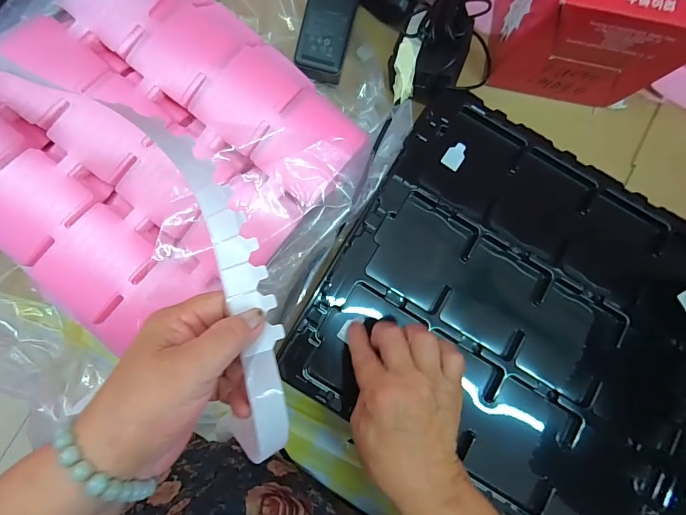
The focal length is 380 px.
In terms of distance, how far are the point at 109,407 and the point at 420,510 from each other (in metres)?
0.217

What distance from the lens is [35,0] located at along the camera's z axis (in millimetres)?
347

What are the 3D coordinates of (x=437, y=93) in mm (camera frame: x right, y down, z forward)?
(97, -172, 399)

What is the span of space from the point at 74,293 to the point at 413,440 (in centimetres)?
30.9

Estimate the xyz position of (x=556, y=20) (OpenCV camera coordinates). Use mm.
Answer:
(188, -212, 346)

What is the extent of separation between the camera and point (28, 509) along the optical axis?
0.176 metres

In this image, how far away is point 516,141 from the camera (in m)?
0.400

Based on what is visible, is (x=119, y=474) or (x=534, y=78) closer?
(x=119, y=474)

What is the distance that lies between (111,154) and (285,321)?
234 millimetres

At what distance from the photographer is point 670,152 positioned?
0.480 m

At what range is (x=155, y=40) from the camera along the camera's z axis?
1.183 ft

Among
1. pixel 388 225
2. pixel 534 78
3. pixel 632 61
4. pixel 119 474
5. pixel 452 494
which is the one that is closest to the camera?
pixel 119 474

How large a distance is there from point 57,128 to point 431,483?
0.441m

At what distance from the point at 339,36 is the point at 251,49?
0.312ft

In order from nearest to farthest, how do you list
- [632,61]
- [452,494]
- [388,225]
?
[452,494], [632,61], [388,225]

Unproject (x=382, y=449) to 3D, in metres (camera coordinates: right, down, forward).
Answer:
(0.027, 0.138, 0.291)

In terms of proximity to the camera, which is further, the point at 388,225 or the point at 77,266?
the point at 388,225

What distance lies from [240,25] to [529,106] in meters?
0.408

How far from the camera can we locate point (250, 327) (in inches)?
9.24

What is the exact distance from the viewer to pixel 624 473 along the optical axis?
0.394m

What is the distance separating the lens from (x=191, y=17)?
0.363 metres

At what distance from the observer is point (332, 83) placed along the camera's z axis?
433 millimetres

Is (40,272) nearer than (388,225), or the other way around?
(40,272)
